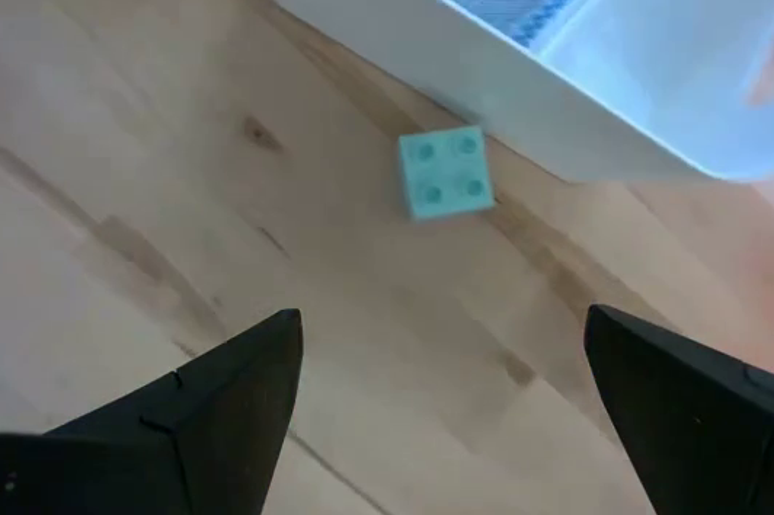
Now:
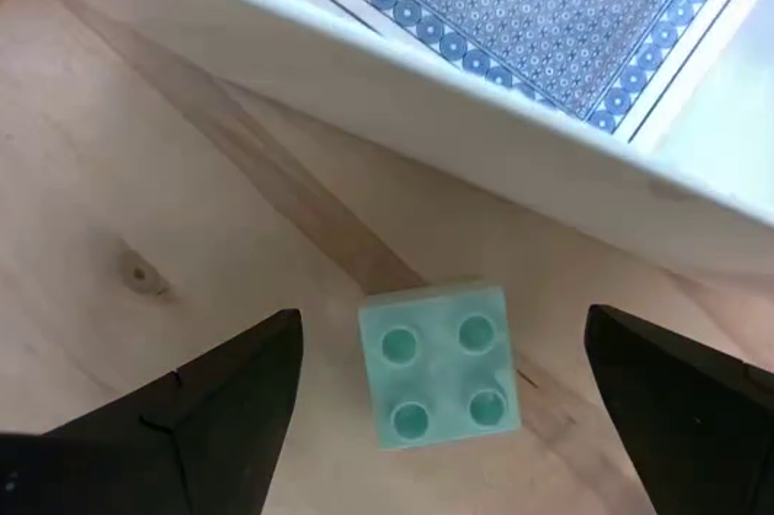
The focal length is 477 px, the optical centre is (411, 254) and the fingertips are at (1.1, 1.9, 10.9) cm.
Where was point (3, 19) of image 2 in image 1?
out of view
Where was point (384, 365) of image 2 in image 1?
[417, 164]
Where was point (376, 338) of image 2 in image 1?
[411, 151]
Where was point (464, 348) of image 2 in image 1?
[461, 153]
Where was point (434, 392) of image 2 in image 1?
[444, 181]
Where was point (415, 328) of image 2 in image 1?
[433, 145]
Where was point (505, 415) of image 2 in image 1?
[484, 191]
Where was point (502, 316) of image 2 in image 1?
[480, 139]
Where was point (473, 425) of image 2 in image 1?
[467, 195]
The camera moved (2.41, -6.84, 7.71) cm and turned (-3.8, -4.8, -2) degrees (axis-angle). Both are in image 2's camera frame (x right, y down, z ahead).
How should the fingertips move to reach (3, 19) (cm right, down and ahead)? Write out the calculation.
Match in image 1: out of view, so can't triangulate
Depth by eye ≈ 11.2 cm
Right of the camera = (x − centre x) × depth / focal length = (3 − 411) × 11.2 / 477 = -9.6 cm
Down from the camera = (y − centre y) × depth / focal length = (19 − 254) × 11.2 / 477 = -5.5 cm
From the fingertips = (right, down, depth) − fingertips = (-9.6, -5.5, 11.2) − (1.1, 1.9, 10.9) = (-10.7, -7.4, 0.3) cm
Between the fingers? no
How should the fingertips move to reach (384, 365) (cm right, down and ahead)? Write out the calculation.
Match in image 1: (417, 164)
Lens distortion: small
Corrected for the turn = (417, 164) rotated by (3.8, 4.8, 2) degrees = (461, 131)
Shift in y = 131 − 365 = -234 px
Pixels from centre = 131 − 254 = -123 px
Depth = (focal length × move down − pixels from centre × move ahead) / shift = (477 × (-6.84) − (-123) × 7.71) / (-234) = (-3262.68 − (-948.33)) / (-234) = -2314.35 / (-234) = 9.9 cm
Right of the camera = (x − centre x) × depth / focal length = (384 − 411) × 9.9 / 477 = -0.6 cm
Down from the camera = (y − centre y) × depth / focal length = (365 − 254) × 9.9 / 477 = 2.3 cm
From the fingertips = (right, down, depth) − fingertips = (-0.6, 2.3, 9.9) − (1.1, 1.9, 10.9) = (-1.7, 0.4, -1.0) cm
Between the fingers? yes
